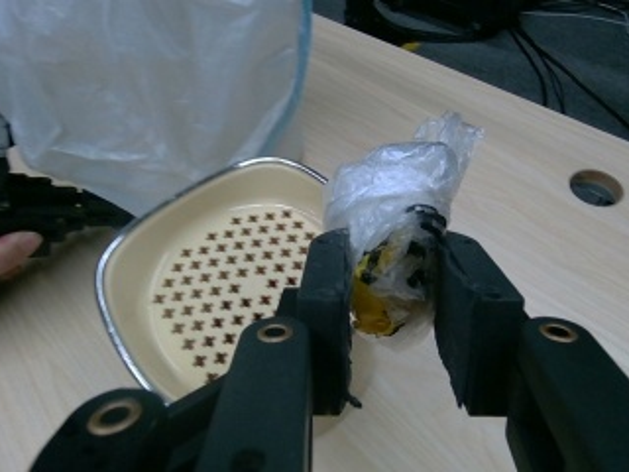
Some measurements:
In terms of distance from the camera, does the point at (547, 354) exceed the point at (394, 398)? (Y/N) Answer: N
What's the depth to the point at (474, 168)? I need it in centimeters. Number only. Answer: 42.7
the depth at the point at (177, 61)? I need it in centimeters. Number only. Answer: 27.9
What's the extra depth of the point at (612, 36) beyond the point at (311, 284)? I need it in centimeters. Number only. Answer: 151.8
